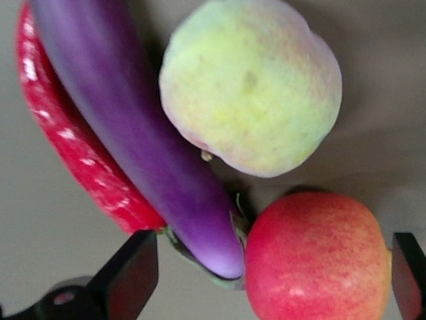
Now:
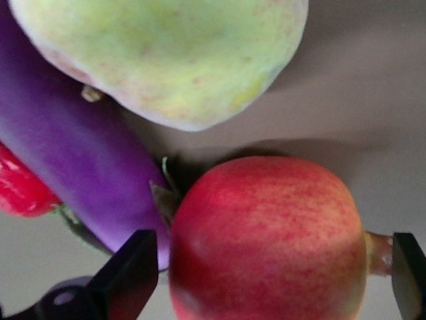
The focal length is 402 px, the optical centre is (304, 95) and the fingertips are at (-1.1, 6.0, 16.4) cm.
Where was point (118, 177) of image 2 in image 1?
[209, 209]
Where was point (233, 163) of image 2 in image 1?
[290, 197]
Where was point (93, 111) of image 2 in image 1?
[194, 162]
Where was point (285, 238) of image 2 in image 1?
[329, 250]
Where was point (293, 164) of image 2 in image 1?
[333, 197]
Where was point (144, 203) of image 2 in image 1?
[225, 228]
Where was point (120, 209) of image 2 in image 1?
[209, 232]
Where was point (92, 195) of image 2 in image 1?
[191, 221]
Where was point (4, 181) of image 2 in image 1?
[130, 211]
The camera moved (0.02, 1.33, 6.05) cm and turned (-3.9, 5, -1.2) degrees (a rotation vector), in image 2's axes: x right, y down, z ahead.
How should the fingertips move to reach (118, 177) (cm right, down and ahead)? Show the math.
Match in image 1: (209, 209)
Lens distortion: small
With the camera's turn undone = (209, 209) rotated by (3.9, -5, 1.2) degrees = (171, 180)
Disparity in x = 171 − 118 = 53 px
Pixels from centre = 171 − 304 = -133 px
Depth = (focal length × move right − pixels from centre × move ahead) ÷ disparity = (402 × 0.02 − (-133) × 6.05) ÷ 53 = (8.04 − (-804.65)) ÷ 53 = 812.69 ÷ 53 = 15.3 cm
Right of the camera = (x − centre x) × depth ÷ focal length = (118 − 304) × 15.3 ÷ 402 = -7.1 cm
Down from the camera = (y − centre y) × depth ÷ focal length = (177 − 95) × 15.3 ÷ 402 = 3.1 cm
Offset = (right, down, depth) − fingertips = (-7.1, 3.1, 15.3) − (-1.1, 6.0, 16.4) = (-6.0, -2.9, -1.1) cm
Is that point where the fingertips would close? no
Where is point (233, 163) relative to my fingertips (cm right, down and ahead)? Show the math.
Match in image 1: (290, 197)
Lens distortion: small
With the camera's turn undone = (290, 197) rotated by (3.9, -5, 1.2) degrees = (253, 168)
Disparity in x = 253 − 233 = 20 px
Pixels from centre = 253 − 304 = -51 px
Depth = (focal length × move right − pixels from centre × move ahead) ÷ disparity = (402 × 0.02 − (-51) × 6.05) ÷ 20 = (8.04 − (-308.55)) ÷ 20 = 316.59 ÷ 20 = 15.8 cm
Right of the camera = (x − centre x) × depth ÷ focal length = (233 − 304) × 15.8 ÷ 402 = -2.8 cm
Down from the camera = (y − centre y) × depth ÷ focal length = (163 − 95) × 15.8 ÷ 402 = 2.7 cm
Offset = (right, down, depth) − fingertips = (-2.8, 2.7, 15.8) − (-1.1, 6.0, 16.4) = (-1.7, -3.3, -0.6) cm
Is that point where the fingertips would close? no
